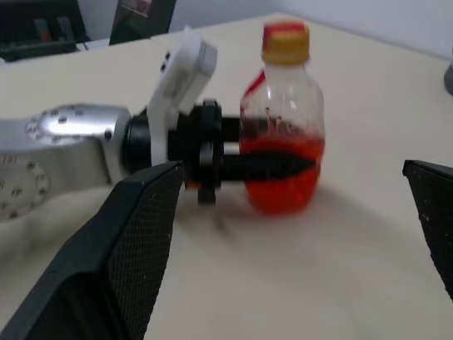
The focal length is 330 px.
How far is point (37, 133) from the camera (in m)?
0.21
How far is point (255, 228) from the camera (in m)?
0.26
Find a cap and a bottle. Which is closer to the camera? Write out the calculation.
Cap: at (286, 37), depth ~ 19.8 cm
Bottle: at (281, 107), depth ~ 22.3 cm
Compare the depths: 19.8 < 22.3
Closer: cap
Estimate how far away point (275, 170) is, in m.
0.23
